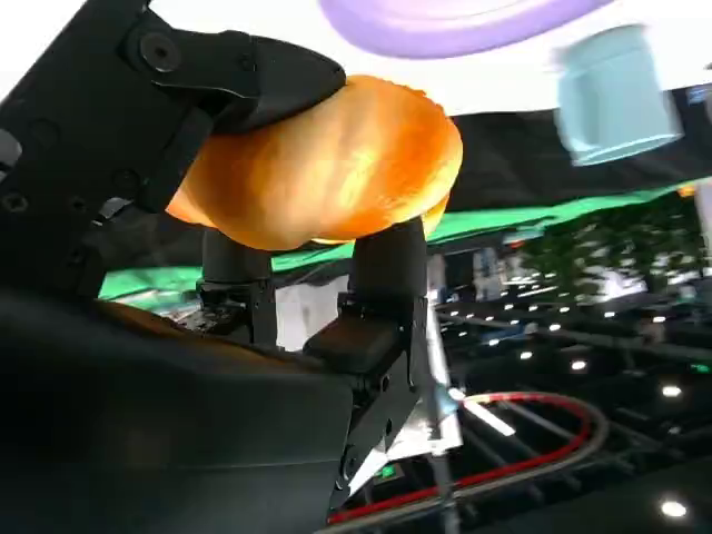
- What's the distance from my viewpoint to the point at 520,481?
Options: 21.7 ft | 12.5 ft
- 12.5 ft
- Guess how far the point at 708,204 is from the lens.
Options: 51.9 ft | 13.4 ft | 26.4 ft | 6.8 ft
- 6.8 ft
- Please give distance of the point at 318,258 from the point at 481,392.
Options: 16.3 ft | 30.4 ft | 4.7 ft | 8.7 ft
- 16.3 ft
- How far is it from the point at 561,474 over to the point at 471,398?
Options: 4.8 ft | 7.3 ft
- 4.8 ft
- Depth reading at the point at 561,474?
Options: 2.7 ft | 27.7 ft | 5.9 ft | 12.8 ft
- 12.8 ft
